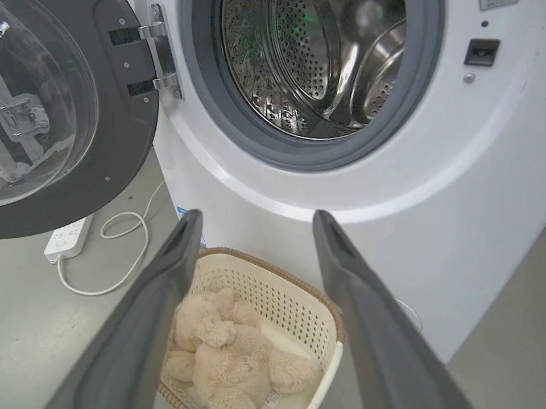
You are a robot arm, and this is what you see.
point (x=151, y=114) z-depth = 0.446 meters.
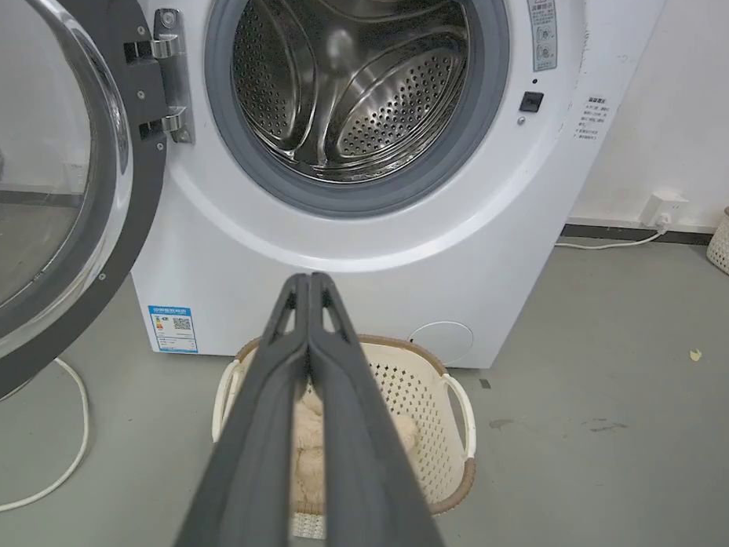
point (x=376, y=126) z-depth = 0.816 meters.
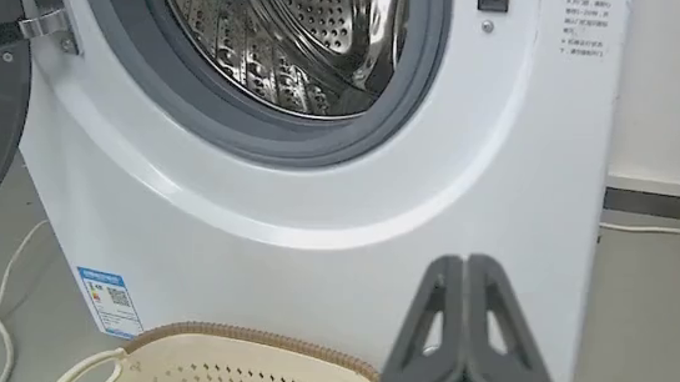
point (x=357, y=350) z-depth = 0.658 meters.
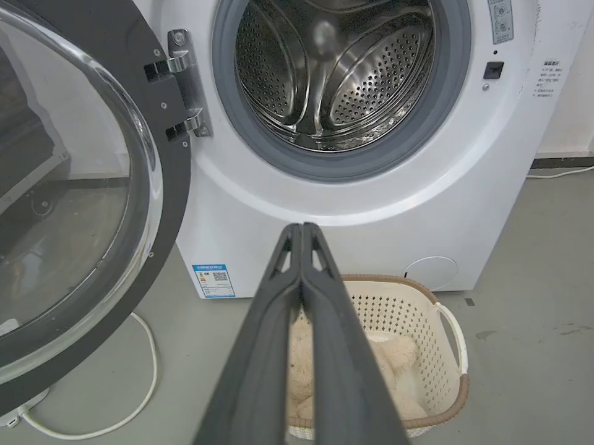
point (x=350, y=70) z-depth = 0.724 meters.
